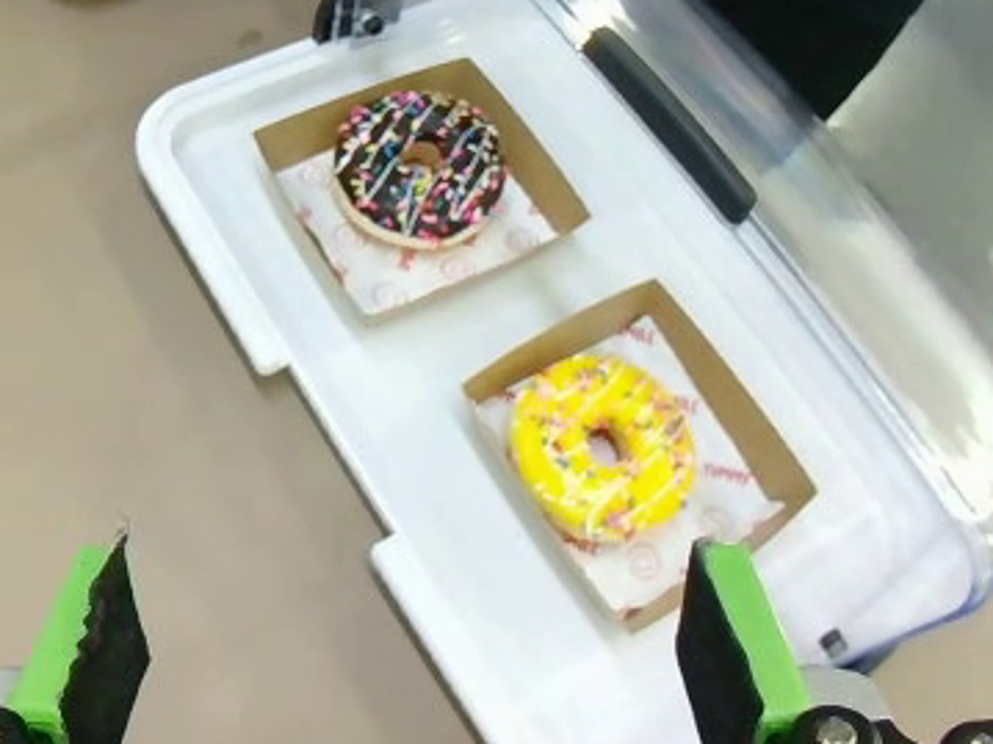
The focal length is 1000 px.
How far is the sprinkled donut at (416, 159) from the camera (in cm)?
53.6
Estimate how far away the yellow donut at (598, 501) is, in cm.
47.9
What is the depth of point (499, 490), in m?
0.471
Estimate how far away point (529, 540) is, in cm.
46.1
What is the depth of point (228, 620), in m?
0.435
